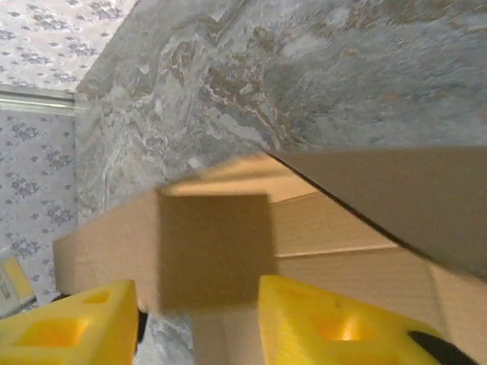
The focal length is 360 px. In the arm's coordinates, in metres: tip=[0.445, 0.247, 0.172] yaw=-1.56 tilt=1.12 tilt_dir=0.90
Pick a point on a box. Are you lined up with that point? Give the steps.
Box: at (212, 252)
Where the gripper would land if lowered vertically: (463, 254)
Gap right in the picture ≈ -0.011 m
Gap up in the picture ≈ 0.010 m
Picture right, in the arm's axes = (cos(yaw), sin(yaw)) = (cos(-1.56), sin(-1.56)) = (0.011, -1.000)
Picture up, in the arm's axes = (-sin(yaw), cos(yaw)) = (1.000, 0.011)
Move = gap right × picture right + gap up × picture up = -0.011 × (0.011, -1.000) + 0.010 × (1.000, 0.011) = (0.010, 0.011) m
New position = tip + move = (0.445, 0.247) + (0.010, 0.011) = (0.455, 0.258) m
Distance to move = √(0.010² + 0.011²) = 0.015 m
Lined up (within 0.02 m)? 0.015 < 0.02, so yes
